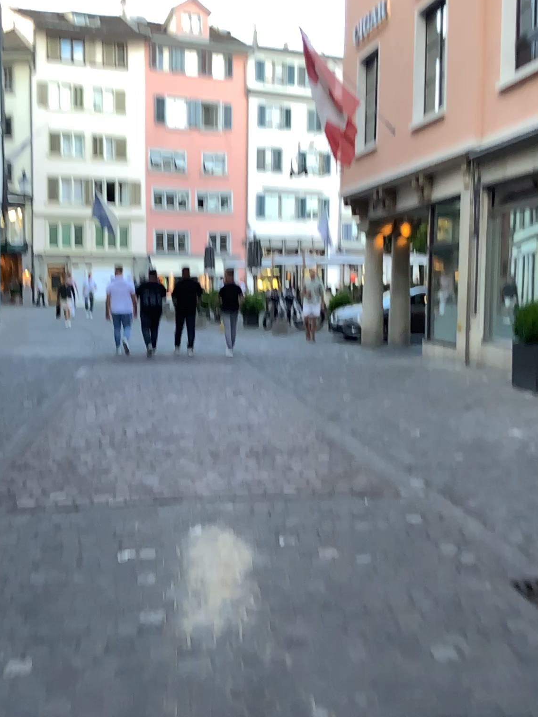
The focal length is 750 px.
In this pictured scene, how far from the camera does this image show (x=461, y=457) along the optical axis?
15.8 feet

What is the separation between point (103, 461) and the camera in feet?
15.3

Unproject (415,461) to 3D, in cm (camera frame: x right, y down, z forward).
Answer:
(91, 64, 476)

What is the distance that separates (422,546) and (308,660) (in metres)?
1.16

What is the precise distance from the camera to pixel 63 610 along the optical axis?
114 inches

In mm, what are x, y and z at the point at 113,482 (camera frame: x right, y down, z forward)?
(-889, 713, 4307)

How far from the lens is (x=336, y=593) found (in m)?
3.19

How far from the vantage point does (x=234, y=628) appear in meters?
2.79

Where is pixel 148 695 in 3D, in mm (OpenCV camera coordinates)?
(-360, 1009, 2286)

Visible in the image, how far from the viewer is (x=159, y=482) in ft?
14.1

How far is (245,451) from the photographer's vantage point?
16.1ft

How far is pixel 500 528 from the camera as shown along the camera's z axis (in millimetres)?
3731

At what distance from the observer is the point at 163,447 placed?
4942 mm

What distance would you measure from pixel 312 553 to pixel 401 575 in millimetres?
401
